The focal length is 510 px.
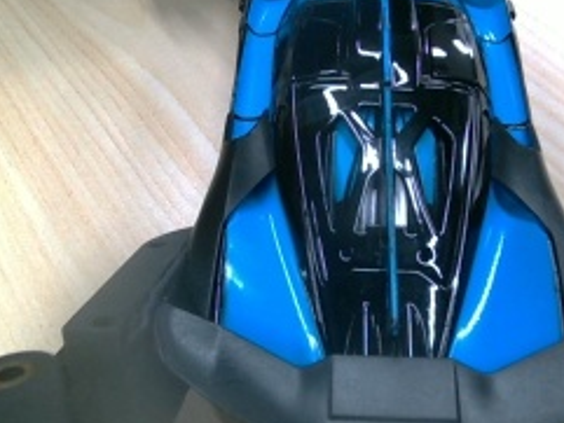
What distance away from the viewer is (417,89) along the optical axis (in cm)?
7.9

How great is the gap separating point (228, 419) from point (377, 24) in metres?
0.08

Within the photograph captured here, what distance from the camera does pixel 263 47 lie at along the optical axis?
0.323ft

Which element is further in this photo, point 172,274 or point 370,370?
point 172,274

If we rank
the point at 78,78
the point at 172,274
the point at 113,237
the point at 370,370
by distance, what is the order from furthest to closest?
the point at 78,78 > the point at 113,237 > the point at 172,274 > the point at 370,370

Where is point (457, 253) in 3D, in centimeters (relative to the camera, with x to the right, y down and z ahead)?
(2.5, 0.6, 6.9)

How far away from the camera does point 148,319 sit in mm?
71

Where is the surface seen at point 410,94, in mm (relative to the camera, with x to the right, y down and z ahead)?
(20, -18, 78)

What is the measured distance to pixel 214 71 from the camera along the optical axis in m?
0.15

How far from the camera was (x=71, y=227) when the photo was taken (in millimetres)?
123

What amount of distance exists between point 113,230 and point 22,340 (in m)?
0.03

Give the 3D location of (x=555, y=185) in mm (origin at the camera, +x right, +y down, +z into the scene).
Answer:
(67, -6, 118)

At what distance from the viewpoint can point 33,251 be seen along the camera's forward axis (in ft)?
0.40

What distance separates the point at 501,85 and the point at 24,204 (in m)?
0.11

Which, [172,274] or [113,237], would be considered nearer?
[172,274]

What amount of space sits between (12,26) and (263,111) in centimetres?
11.7

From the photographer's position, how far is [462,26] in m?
0.09

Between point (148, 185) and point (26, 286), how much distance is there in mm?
35

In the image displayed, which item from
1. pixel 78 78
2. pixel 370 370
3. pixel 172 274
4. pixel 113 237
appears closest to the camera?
pixel 370 370

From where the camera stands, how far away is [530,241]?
7.0 centimetres

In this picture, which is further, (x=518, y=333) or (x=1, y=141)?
(x=1, y=141)

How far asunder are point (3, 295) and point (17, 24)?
3.67 inches

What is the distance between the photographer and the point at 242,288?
0.07 meters
